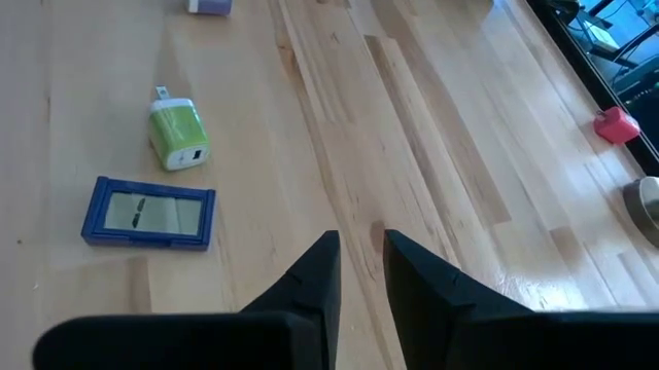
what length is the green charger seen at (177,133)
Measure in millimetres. 56 millimetres.
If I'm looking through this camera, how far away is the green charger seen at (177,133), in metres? 0.196 metres.
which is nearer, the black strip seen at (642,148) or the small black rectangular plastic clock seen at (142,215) The small black rectangular plastic clock.
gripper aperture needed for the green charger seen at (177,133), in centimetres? 3.1 centimetres.
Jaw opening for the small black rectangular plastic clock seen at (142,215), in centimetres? 3.5 centimetres.
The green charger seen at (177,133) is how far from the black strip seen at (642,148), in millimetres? 603 millimetres.
